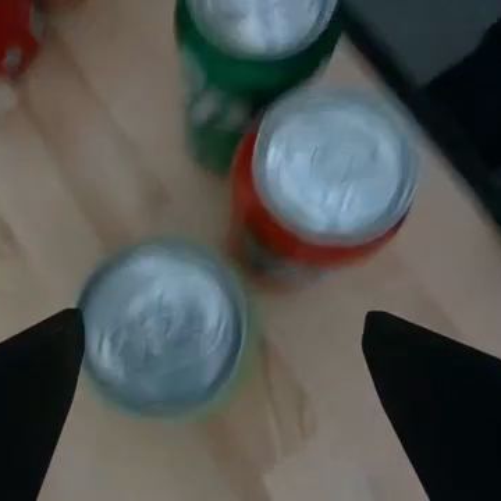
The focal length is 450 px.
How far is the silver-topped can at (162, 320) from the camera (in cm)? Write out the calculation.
Physical size ≈ 5.3 cm
Edge pixels: (162, 240), (162, 415)
Apparent size = 415 - 240 = 175 px
Depth = focal length × physical size / apparent size = 450 × 5.3 / 175 = 13.6 cm
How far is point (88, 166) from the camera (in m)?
0.279
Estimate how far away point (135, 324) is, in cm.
13.6
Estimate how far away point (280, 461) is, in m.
0.242
